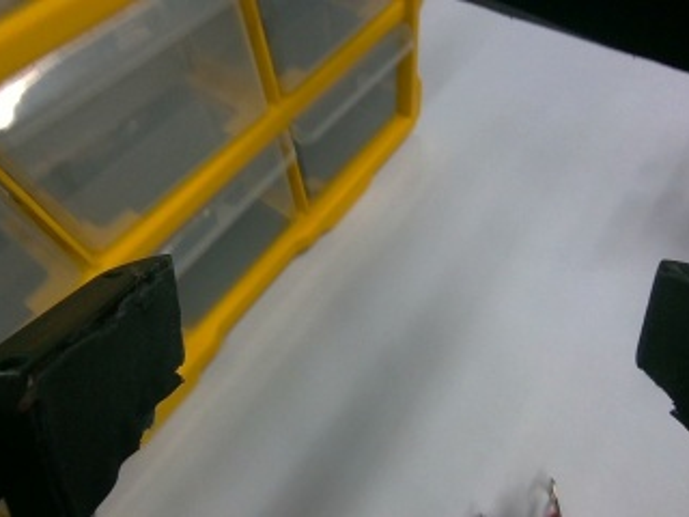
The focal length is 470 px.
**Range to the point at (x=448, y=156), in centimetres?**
38.0 cm

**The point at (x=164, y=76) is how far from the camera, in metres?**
0.190 m

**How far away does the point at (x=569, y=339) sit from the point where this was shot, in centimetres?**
29.5 cm

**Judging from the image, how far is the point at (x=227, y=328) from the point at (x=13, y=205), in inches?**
6.2 in

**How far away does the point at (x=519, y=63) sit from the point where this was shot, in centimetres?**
42.9 cm

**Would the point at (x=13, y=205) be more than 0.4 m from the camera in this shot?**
No

